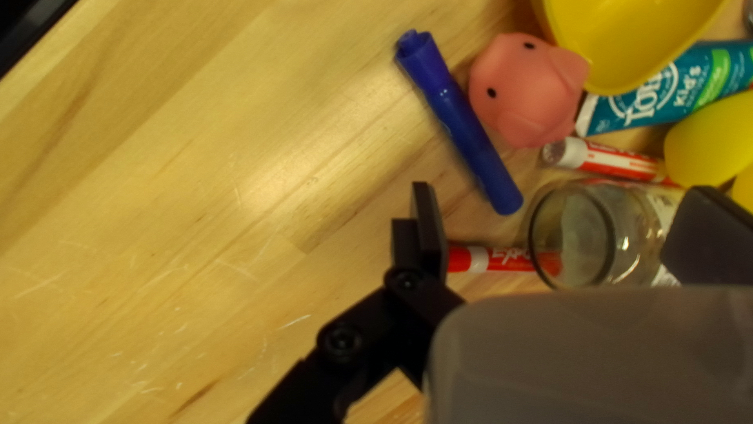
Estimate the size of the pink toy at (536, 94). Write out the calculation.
Real size ~ 4.3 cm
Edges: (470, 77), (577, 105)
Size in the image = sqrt((577 - 470)**2 + (105 - 77)**2) = 111 px
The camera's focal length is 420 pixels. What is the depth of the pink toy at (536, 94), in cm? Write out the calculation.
Depth = focal length * real size / size in the image = 420 * 4.3 / 111 = 16.3 cm
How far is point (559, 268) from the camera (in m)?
0.245
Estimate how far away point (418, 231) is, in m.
0.115
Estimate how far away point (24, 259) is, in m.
0.191
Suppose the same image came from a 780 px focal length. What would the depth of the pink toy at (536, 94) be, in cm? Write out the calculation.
Depth = focal length * real size / size in the image = 780 * 4.3 / 111 = 30.2 cm
